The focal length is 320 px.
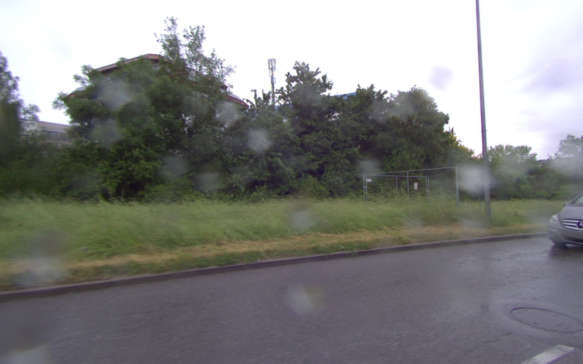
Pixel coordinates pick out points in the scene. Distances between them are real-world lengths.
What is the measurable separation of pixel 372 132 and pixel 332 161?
526 cm

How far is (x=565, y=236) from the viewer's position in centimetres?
817

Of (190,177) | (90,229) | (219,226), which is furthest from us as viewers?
(190,177)

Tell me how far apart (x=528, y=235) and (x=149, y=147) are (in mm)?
17308

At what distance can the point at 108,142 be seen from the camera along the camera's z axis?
673 inches

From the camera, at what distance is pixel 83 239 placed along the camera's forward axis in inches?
240

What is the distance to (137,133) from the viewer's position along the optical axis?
17.2 m

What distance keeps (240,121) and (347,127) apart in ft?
28.7

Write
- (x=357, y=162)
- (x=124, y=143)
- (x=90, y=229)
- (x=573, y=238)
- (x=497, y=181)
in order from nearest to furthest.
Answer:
(x=90, y=229) → (x=573, y=238) → (x=124, y=143) → (x=357, y=162) → (x=497, y=181)

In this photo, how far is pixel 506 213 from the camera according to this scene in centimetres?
1152

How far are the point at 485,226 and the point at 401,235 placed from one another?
3.52 meters

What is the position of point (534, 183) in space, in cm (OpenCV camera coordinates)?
(3725, 14, 4811)

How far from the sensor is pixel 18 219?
6.39 meters

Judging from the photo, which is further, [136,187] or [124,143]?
[136,187]

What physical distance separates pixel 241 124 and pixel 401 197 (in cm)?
1674

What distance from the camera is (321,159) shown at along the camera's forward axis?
2342 cm

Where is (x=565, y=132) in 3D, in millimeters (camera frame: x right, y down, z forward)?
(45672, -7987, 52357)

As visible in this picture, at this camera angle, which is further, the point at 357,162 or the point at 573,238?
the point at 357,162

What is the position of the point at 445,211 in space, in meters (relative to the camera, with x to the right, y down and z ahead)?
(4.77, 0.87, 9.76)

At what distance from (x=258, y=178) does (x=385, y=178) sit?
1009 cm

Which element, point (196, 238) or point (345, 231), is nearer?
point (196, 238)

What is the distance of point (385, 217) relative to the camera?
350 inches

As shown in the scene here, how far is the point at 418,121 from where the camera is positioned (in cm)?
2824
